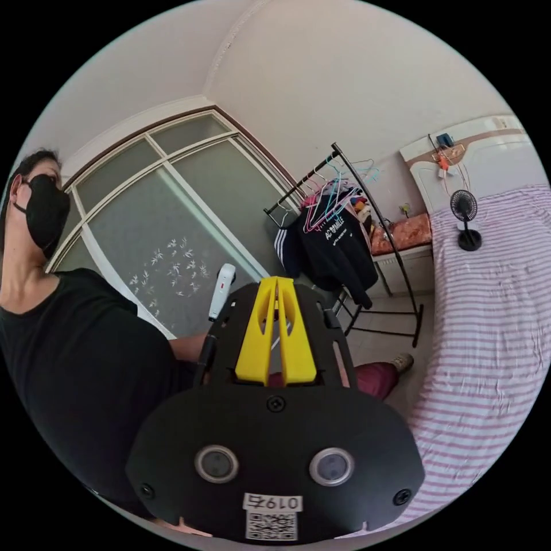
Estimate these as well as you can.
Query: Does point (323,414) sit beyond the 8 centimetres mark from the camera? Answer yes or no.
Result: No.
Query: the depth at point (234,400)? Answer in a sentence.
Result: In camera coordinates, point (234,400) has a depth of 4.5 centimetres.
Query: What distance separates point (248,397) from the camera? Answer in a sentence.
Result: In this image, the depth of point (248,397) is roughly 4.6 centimetres.
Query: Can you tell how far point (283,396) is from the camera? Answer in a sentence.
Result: The z-distance from the camera to point (283,396) is 4.7 centimetres.
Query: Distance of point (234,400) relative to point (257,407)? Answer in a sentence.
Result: The segment joining point (257,407) and point (234,400) has a length of 0.8 centimetres.
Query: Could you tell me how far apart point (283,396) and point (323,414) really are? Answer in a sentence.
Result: Point (283,396) and point (323,414) are 1.5 centimetres apart.
